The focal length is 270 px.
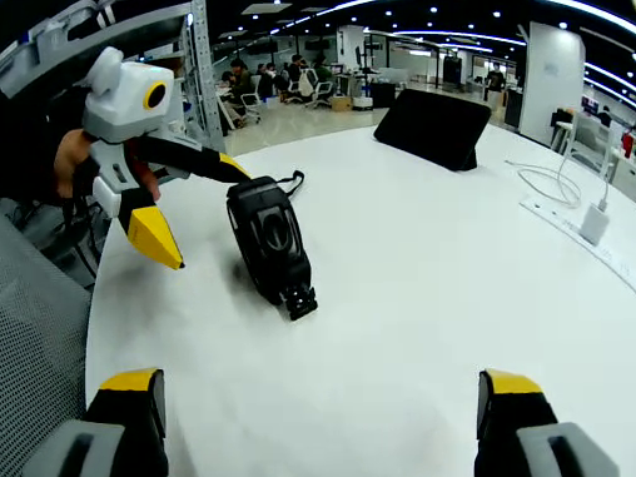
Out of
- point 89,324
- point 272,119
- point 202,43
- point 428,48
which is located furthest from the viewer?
point 428,48

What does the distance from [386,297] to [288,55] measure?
21.951 feet

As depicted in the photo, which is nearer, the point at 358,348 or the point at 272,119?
the point at 358,348

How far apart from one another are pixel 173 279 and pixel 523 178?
0.608 meters

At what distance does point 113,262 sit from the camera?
0.275 metres

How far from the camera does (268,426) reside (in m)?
0.132

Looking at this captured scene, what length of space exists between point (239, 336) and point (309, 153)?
40.0 centimetres

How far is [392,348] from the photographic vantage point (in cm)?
17.4

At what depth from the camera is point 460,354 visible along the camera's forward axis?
16.1 cm

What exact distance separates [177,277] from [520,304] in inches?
13.30

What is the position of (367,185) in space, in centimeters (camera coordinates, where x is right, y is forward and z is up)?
(7.1, 37.6, 7.6)

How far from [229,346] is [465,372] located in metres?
0.175

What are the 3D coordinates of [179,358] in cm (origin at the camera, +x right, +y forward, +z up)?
(-10.8, 17.1, -9.3)

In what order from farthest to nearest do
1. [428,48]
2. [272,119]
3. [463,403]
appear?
[428,48], [272,119], [463,403]

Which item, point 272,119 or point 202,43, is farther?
point 272,119

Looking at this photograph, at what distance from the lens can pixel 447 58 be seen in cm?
455.2

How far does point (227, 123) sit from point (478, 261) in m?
4.452

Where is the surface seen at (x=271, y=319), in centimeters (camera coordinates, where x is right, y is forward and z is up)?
(-3.7, 20.0, -6.4)

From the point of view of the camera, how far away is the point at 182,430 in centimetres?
12.5

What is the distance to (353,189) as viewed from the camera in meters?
0.368

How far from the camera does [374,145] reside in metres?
0.523

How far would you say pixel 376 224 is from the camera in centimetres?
29.6

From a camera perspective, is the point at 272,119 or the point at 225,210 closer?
the point at 225,210
